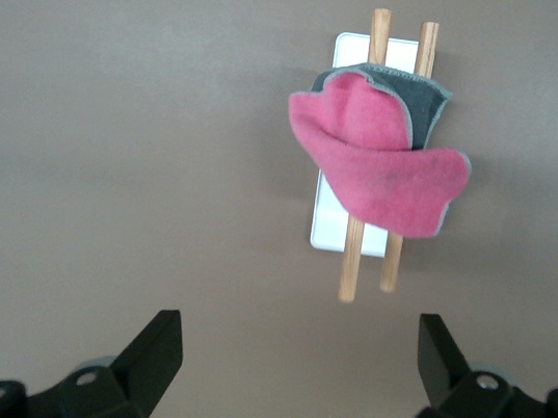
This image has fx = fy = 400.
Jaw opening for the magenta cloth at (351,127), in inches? 3.4
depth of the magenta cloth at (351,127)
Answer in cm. 32.7
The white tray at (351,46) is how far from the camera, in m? 0.428
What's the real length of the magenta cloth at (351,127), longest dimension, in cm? 17.6
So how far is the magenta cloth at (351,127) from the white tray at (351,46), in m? 0.143
